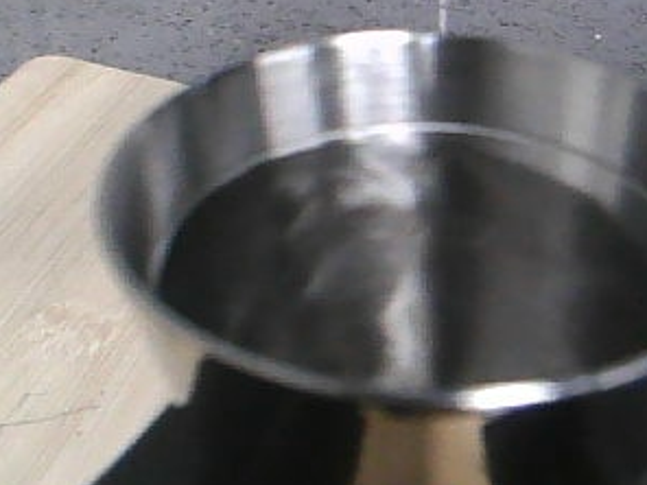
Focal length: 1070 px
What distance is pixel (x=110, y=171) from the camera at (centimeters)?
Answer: 8.4 cm
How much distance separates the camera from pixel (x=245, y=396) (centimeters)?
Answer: 7.8 cm
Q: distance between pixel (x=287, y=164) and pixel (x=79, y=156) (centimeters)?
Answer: 20.6 cm
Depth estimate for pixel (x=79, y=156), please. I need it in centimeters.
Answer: 29.7 cm
